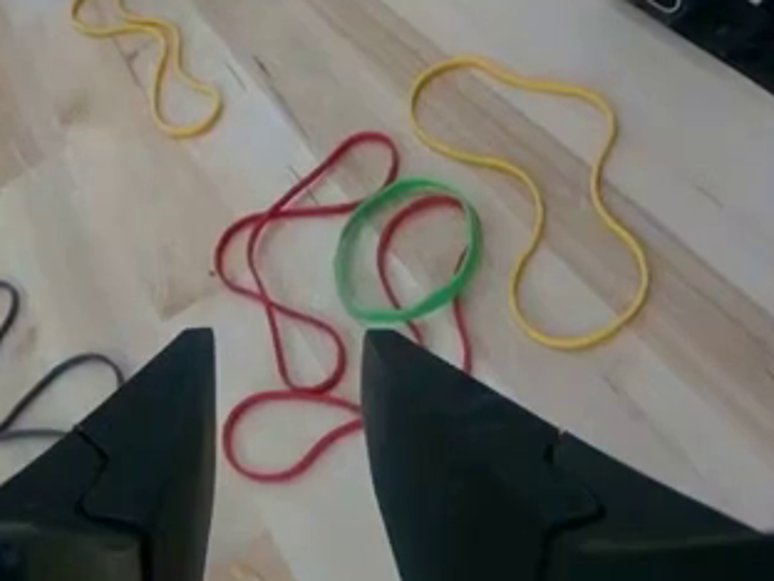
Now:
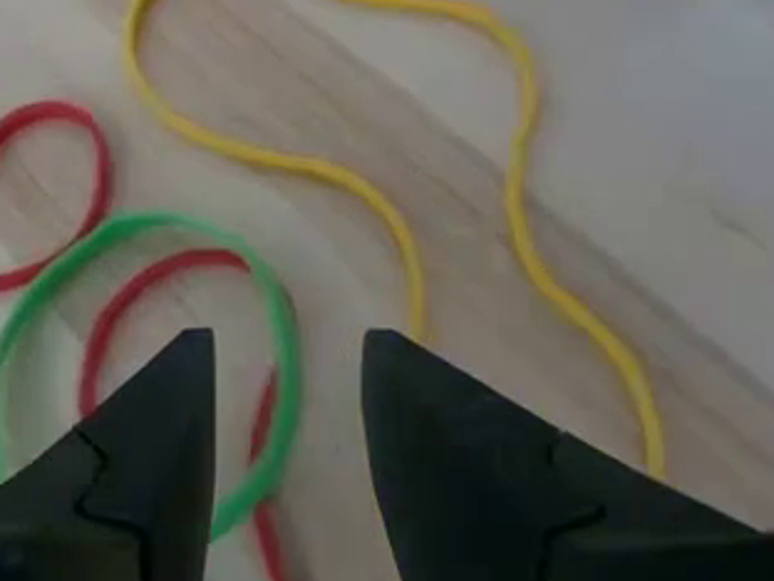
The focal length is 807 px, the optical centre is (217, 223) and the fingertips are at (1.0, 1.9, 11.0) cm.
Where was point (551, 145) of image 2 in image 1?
[619, 155]
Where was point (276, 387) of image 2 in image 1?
[468, 253]
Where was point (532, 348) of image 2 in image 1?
[592, 242]
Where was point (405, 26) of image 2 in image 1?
[550, 99]
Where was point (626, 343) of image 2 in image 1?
[640, 242]
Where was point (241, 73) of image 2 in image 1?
[465, 120]
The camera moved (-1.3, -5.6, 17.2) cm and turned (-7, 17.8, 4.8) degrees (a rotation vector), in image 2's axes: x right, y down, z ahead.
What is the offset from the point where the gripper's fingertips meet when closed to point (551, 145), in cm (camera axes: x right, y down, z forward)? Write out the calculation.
Same point in image 1: (619, 155)
Lens distortion: small
Corrected for the turn = (619, 155) rotated by (7, -17.8, -4.8) degrees = (334, 44)
Shift in x = 334 - 551 = -217 px
Pixels from centre = 334 - 217 = 117 px
Depth = (focal length × move right - pixels from centre × move ahead) / shift = (807 × (-1.3) - 117 × 17.2) / (-217) = (-1049.1 - 2012.4) / (-217) = -3061.5 / (-217) = 14.1 cm
Right of the camera = (x - centre x) × depth / focal length = (551 - 217) × 14.1 / 807 = 5.8 cm
Down from the camera = (y - centre y) × depth / focal length = (145 - 223) × 14.1 / 807 = -1.4 cm
From the fingertips = (right, down, depth) - fingertips = (5.8, -1.4, 14.1) - (1.0, 1.9, 11.0) = (4.8, -3.3, 3.1) cm
Between the fingers? no
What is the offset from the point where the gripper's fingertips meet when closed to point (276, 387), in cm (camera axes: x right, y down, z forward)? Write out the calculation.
Same point in image 1: (468, 253)
Lens distortion: small
Corrected for the turn = (468, 253) rotated by (7, -17.8, -4.8) degrees = (208, 144)
Shift in y = 144 - 387 = -243 px
Pixels from centre = 144 - 223 = -79 px
Depth = (focal length × move down - pixels from centre × move ahead) / shift = (807 × (-5.6) - (-79) × 17.2) / (-243) = (-4519.2 - (-1358.8)) / (-243) = -3160.4 / (-243) = 13.0 cm
Right of the camera = (x - centre x) × depth / focal length = (276 - 217) × 13.0 / 807 = 1.0 cm
Down from the camera = (y - centre y) × depth / focal length = (387 - 223) × 13.0 / 807 = 2.6 cm
From the fingertips = (right, down, depth) - fingertips = (1.0, 2.6, 13.0) - (1.0, 1.9, 11.0) = (0.0, 0.7, 2.0) cm
Between the fingers? no
